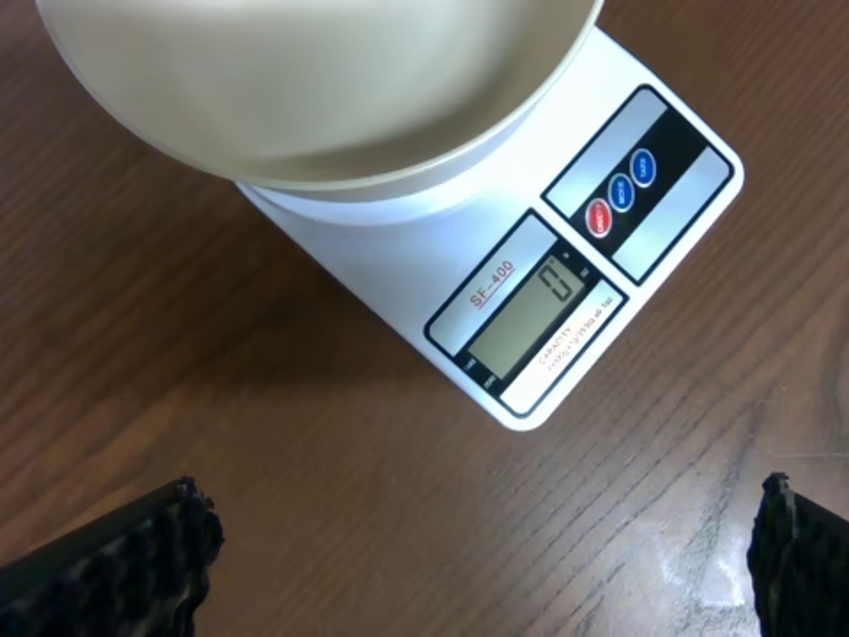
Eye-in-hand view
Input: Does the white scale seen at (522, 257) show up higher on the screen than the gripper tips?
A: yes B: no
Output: A
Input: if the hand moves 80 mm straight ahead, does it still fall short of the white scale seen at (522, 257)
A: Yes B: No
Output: A
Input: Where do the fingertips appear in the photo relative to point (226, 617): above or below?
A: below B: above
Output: B
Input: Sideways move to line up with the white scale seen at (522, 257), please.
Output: 14 mm right
